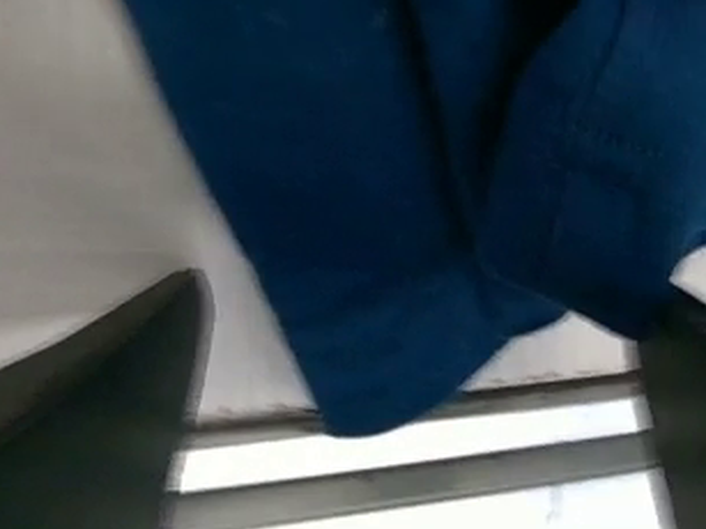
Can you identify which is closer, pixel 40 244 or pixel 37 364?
pixel 37 364

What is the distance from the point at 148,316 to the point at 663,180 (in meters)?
0.075

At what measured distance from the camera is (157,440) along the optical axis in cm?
12.9

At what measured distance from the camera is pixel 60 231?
148 mm

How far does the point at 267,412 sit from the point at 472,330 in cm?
4.0

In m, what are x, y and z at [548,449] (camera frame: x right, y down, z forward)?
(0.040, 0.038, 0.186)

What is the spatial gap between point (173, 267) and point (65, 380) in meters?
0.055

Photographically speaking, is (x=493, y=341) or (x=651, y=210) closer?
(x=651, y=210)

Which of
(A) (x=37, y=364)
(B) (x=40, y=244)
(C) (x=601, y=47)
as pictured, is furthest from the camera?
(B) (x=40, y=244)

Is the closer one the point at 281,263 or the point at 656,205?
the point at 656,205

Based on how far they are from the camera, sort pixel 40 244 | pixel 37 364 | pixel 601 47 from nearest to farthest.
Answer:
pixel 37 364 → pixel 601 47 → pixel 40 244

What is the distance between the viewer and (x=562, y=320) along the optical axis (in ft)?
0.582

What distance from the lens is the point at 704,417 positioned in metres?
0.110

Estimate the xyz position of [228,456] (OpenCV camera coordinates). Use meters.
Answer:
(-0.022, 0.034, 0.168)

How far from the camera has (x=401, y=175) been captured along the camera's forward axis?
148 millimetres

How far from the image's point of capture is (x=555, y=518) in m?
0.192

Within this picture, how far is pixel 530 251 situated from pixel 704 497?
1.72 inches

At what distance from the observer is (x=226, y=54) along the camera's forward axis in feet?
0.450

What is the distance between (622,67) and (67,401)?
0.085m

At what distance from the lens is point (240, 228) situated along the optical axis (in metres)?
0.149

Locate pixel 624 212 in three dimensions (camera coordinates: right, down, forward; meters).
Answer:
(0.040, -0.008, 0.130)

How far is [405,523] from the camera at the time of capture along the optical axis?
182 mm
